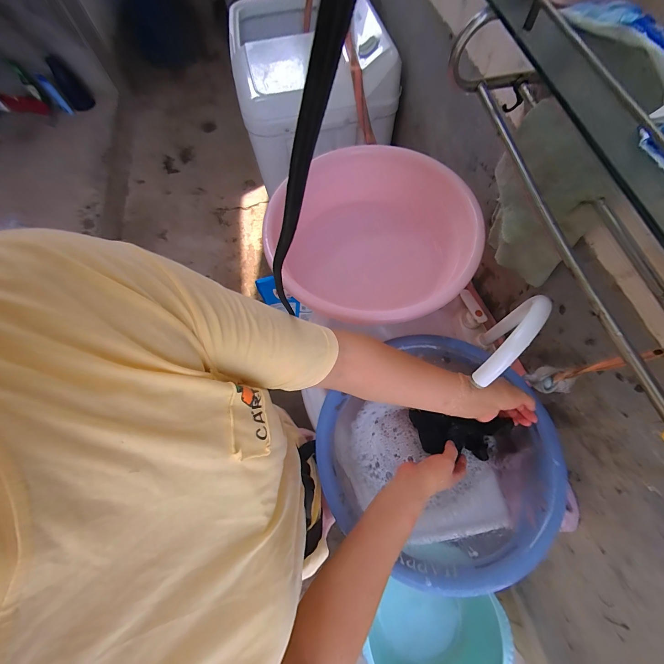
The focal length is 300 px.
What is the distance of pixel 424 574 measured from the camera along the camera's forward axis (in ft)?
1.27

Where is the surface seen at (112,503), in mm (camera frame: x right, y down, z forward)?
(-119, 93, 160)

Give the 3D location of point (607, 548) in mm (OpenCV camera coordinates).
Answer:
(420, 330, 452)

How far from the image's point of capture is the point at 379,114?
81.6cm

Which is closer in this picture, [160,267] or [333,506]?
[160,267]

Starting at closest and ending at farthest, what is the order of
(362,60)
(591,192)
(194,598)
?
(194,598), (591,192), (362,60)

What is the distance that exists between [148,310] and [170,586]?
163 millimetres

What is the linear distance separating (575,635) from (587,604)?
0.10 m

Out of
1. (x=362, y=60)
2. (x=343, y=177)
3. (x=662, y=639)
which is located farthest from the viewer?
(x=362, y=60)

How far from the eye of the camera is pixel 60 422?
143mm

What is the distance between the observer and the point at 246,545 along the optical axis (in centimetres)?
22.0

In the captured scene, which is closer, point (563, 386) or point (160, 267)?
point (160, 267)

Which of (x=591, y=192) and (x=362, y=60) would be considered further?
(x=362, y=60)

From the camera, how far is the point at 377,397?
37.8 centimetres

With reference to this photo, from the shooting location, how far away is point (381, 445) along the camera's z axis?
56.5 cm

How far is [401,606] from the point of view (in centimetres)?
86.7

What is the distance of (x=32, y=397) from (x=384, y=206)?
682 mm

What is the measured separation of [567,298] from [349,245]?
1.429 ft

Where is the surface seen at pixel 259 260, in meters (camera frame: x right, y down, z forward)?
(-0.409, -0.406, 1.677)

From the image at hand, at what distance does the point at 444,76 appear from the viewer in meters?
0.65

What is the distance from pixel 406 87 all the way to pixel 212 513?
989 millimetres

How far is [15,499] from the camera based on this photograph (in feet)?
0.41

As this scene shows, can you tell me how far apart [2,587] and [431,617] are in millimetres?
1073
